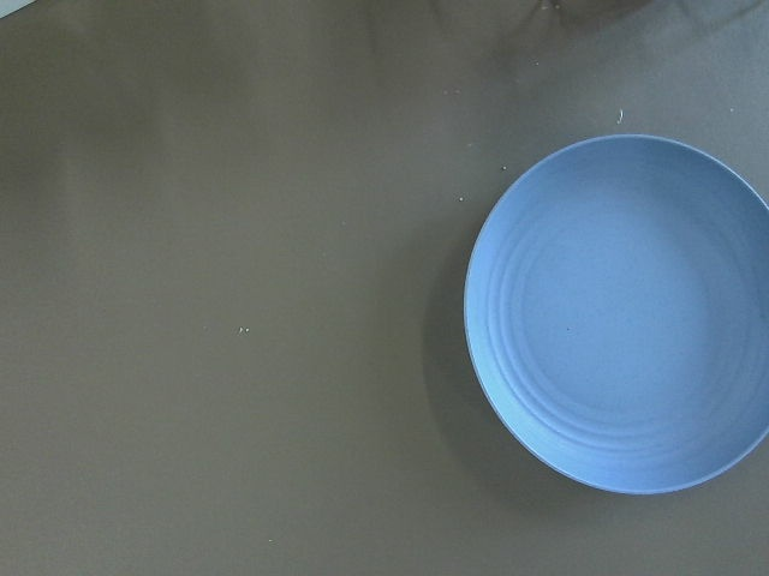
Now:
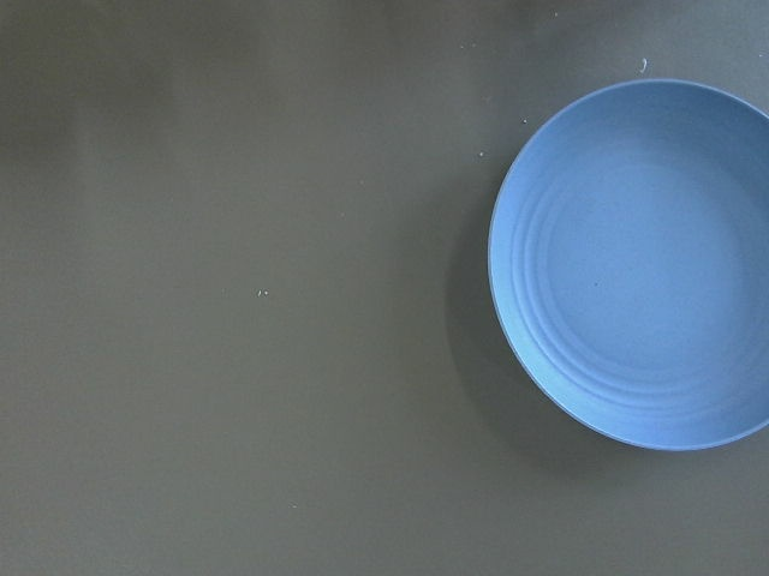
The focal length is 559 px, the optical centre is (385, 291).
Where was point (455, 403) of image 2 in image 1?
[429, 442]
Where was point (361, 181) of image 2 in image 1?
[343, 222]
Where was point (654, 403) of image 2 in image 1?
[619, 446]
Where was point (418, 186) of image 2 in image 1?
[399, 228]
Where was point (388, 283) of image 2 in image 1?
[367, 323]
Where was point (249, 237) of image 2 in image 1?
[231, 274]
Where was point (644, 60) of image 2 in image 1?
[621, 111]
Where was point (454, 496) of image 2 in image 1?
[425, 532]
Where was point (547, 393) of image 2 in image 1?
[517, 436]
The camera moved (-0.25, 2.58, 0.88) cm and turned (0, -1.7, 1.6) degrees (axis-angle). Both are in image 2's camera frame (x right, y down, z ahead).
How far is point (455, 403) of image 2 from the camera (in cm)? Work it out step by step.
Same point in image 1: (429, 442)
Lens distortion: small
Corrected for the turn = (429, 442) rotated by (0, 1.7, -1.6) degrees = (450, 441)
Parallax in y = 441 - 403 = 38 px
Pixels from centre = 441 - 291 = 150 px
Depth = (focal length * move down - pixels from centre * move ahead) / parallax = (559 * 2.58 - 150 * 0.88) / 38 = (1442.22 - 132) / 38 = 1310.22 / 38 = 34.5 cm
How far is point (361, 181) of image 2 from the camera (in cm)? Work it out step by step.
Same point in image 1: (343, 222)
Lens distortion: small
Corrected for the turn = (343, 222) rotated by (0, 1.7, -1.6) degrees = (358, 223)
Parallax in y = 223 - 181 = 42 px
Pixels from centre = 223 - 291 = -68 px
Depth = (focal length * move down - pixels from centre * move ahead) / parallax = (559 * 2.58 - (-68) * 0.88) / 42 = (1442.22 - (-59.84)) / 42 = 1502.06 / 42 = 35.8 cm
